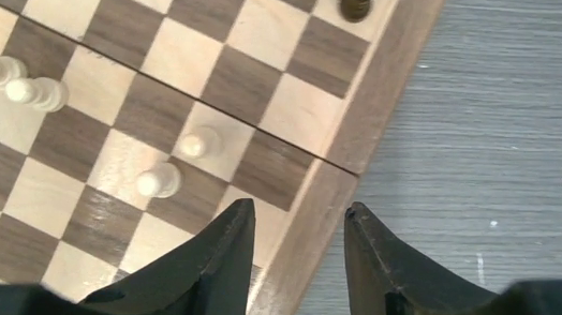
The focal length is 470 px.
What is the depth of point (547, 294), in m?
0.033
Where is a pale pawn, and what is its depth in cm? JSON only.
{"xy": [41, 92], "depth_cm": 19.9}
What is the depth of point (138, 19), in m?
0.216
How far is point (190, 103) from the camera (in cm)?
21.7
